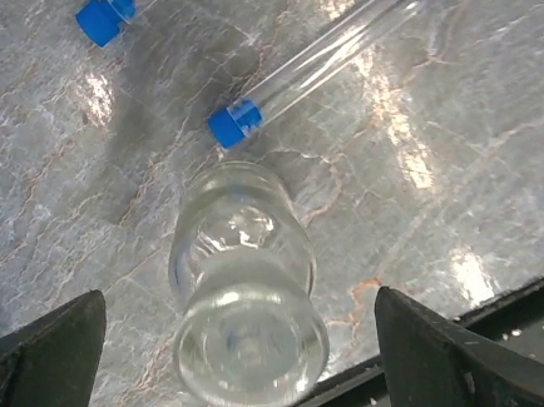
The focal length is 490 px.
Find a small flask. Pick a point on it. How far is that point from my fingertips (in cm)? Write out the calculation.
Where the fingertips would meet: at (239, 304), depth ≈ 14.9 cm
Small flask: at (376, 18), depth ≈ 16.9 cm
Forward = object depth − fingertip depth = 16.9 − 14.9 = 2.0 cm
Right of the fingertips ≈ 4.7 cm
Down from the fingertips ≈ -9.6 cm
Total distance = √(forward² + right² + down²) = √(2.0² + 4.7² + (-9.6)²) = 10.9 cm
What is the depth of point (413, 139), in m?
0.189
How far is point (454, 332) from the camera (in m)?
0.106
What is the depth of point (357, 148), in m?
0.190
